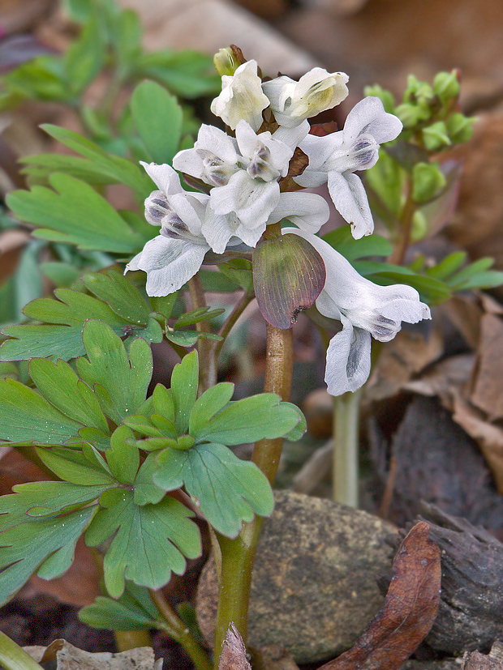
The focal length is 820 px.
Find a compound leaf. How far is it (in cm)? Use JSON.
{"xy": [75, 216], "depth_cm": 23.1}
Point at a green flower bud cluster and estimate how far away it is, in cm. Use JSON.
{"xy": [430, 112], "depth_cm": 25.6}
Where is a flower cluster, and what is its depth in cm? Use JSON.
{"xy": [275, 194], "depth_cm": 17.8}
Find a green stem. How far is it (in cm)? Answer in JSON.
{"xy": [251, 531], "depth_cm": 19.2}
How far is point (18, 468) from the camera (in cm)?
20.8
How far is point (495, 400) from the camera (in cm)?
28.2
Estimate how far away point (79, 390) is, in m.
0.187
